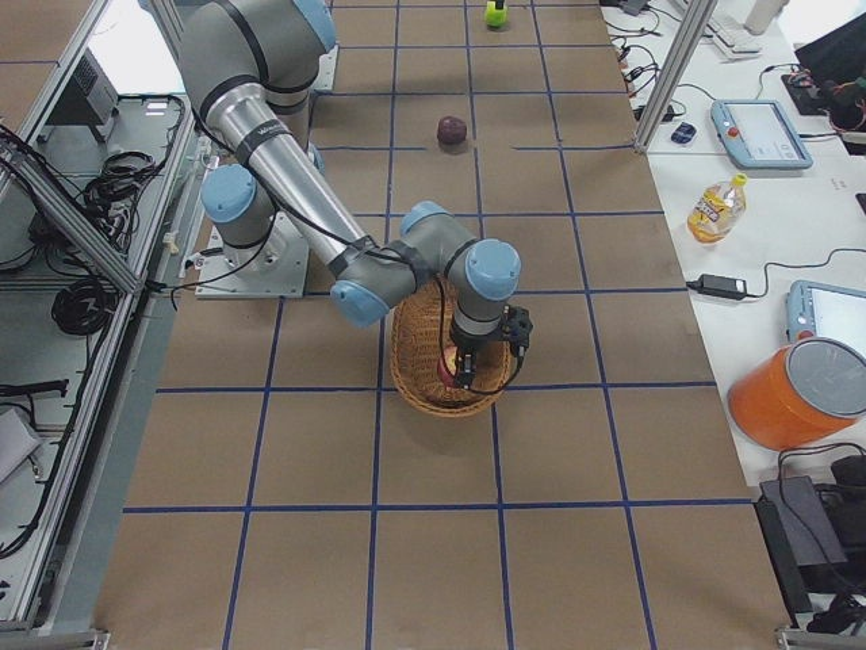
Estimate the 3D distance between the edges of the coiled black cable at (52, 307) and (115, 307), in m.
0.245
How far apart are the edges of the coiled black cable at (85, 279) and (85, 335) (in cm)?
23.6
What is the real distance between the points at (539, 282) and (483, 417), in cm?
36.7
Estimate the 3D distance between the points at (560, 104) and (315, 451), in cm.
121.0
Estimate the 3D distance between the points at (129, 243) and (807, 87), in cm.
251.8
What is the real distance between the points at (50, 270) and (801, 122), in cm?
275.1
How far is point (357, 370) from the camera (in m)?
1.083
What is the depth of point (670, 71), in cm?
120.4
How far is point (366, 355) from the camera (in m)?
1.098
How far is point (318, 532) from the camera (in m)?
0.924
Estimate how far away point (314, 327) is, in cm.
113.7
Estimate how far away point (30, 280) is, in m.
1.966
